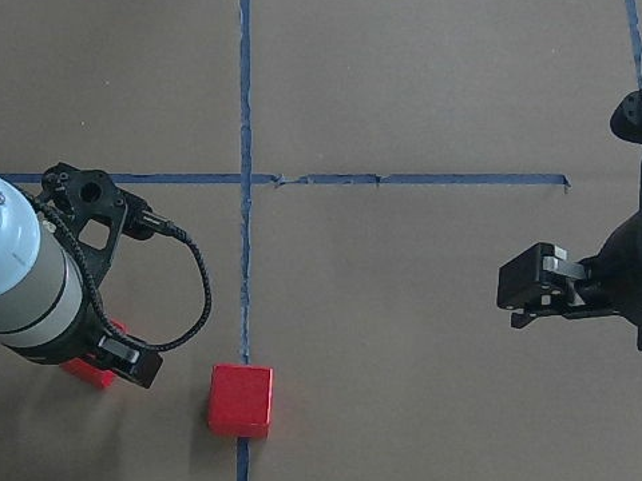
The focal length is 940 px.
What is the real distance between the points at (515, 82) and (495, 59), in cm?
3.1
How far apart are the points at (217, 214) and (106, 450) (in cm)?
24.3
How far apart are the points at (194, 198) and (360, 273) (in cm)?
17.3
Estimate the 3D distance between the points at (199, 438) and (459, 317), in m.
0.259
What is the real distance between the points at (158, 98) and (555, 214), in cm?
40.3
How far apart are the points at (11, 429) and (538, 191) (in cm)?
53.5
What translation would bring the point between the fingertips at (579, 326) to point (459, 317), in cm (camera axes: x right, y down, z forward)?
-4.7, -0.1, 18.8
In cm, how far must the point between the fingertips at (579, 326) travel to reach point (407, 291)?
21.7
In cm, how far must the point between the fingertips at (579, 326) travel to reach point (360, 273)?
24.5
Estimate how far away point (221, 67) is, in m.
0.941
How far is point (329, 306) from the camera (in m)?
0.853
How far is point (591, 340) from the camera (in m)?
0.846
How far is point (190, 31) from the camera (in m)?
0.959
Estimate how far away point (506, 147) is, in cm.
90.8
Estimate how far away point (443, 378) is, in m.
0.828
